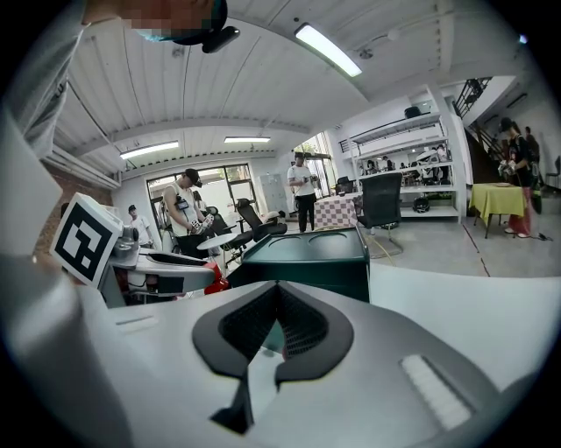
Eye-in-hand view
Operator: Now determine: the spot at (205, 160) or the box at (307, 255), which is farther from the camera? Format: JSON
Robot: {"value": "spot at (205, 160)"}
